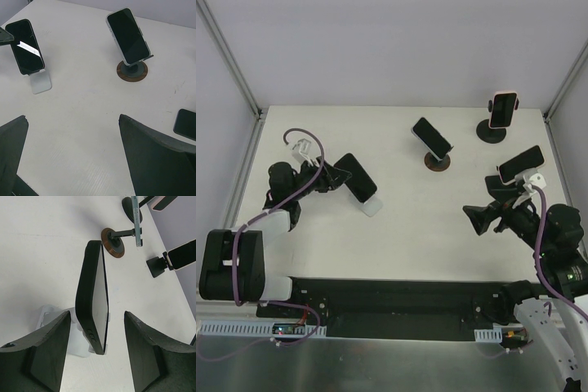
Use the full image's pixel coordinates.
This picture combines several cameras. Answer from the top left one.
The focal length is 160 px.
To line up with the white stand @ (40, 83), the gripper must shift left.
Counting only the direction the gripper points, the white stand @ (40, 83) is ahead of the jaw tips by 30.5 cm.
